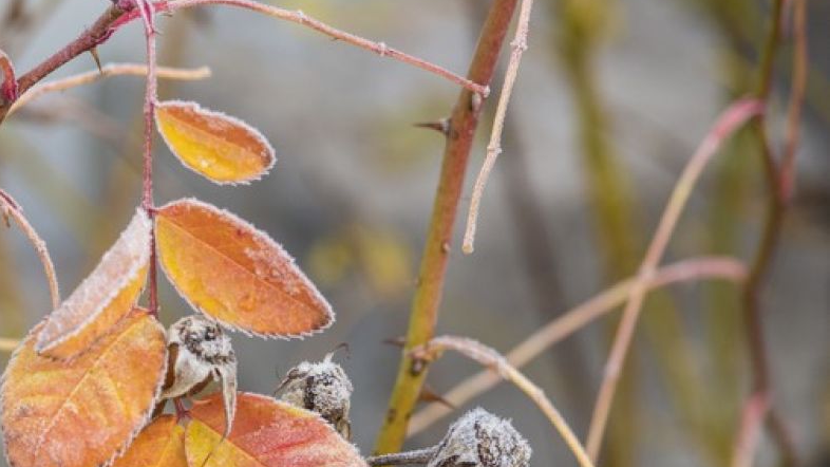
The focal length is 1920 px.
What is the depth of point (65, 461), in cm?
24.6
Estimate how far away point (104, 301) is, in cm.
24.1
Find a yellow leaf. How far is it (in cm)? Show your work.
Location: (99, 295)
Edges: (53, 356), (149, 219)
Size in pixels = sqrt((149 - 53)**2 + (356 - 219)**2) = 167 px
Physical size ~ 2.1 cm
Distance = focal length * physical size / size in pixels = 1920 * 2.1 / 167 = 24.1 cm
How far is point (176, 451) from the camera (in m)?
0.26
